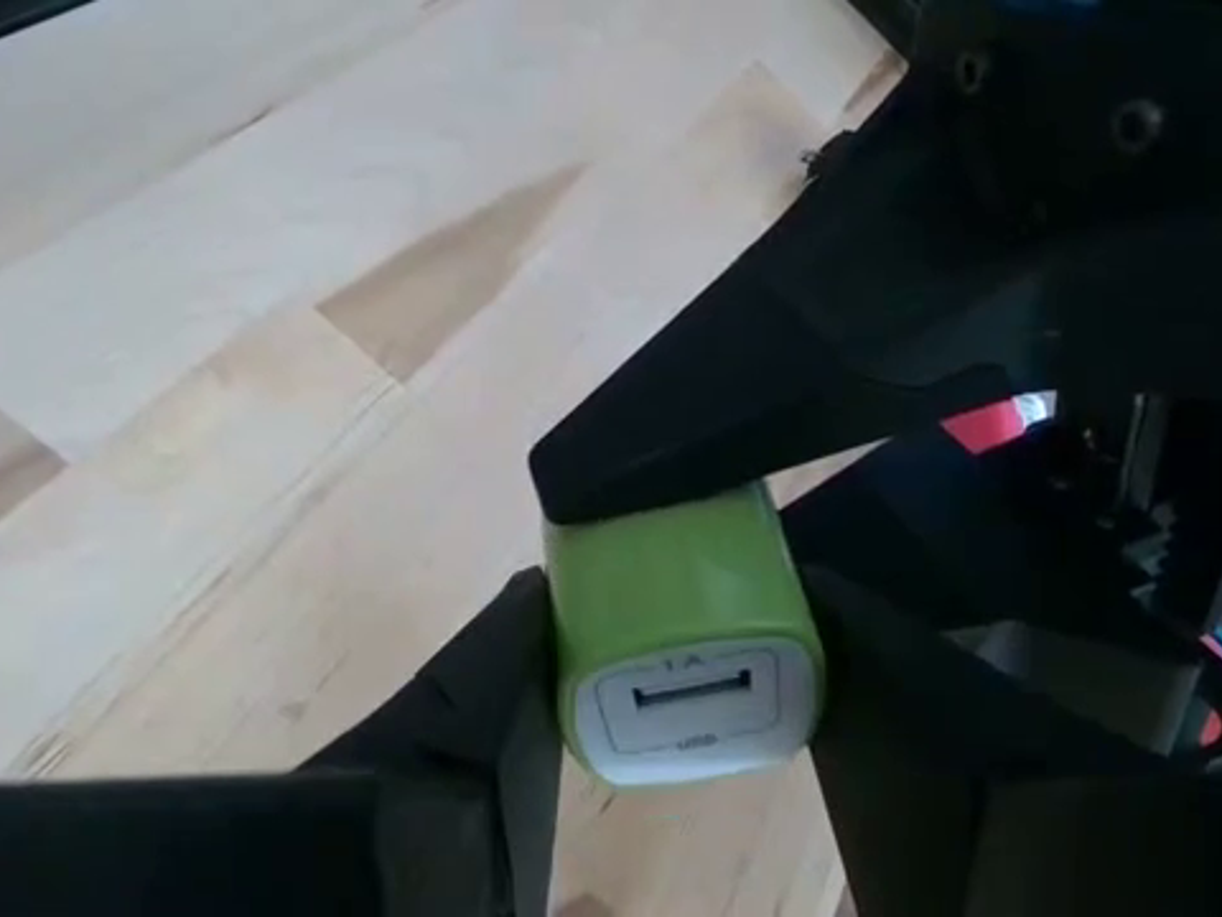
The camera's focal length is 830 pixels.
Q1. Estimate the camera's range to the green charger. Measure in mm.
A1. 80 mm

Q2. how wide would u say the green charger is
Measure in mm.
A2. 26 mm

